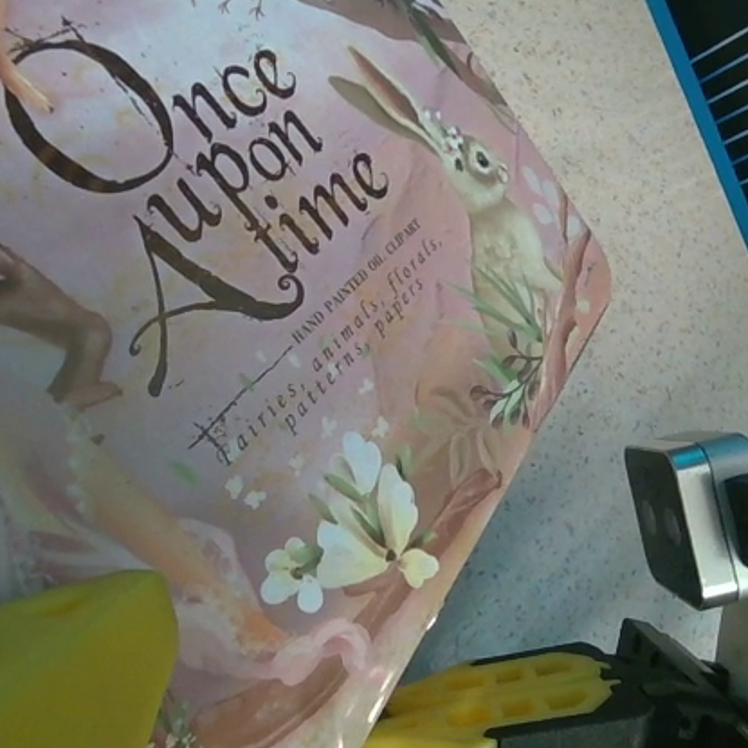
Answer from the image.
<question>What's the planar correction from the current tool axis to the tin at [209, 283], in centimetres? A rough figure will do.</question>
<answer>left by 5 centimetres, then up by 3 centimetres</answer>
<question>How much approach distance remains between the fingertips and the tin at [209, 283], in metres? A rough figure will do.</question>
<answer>0.05 metres</answer>
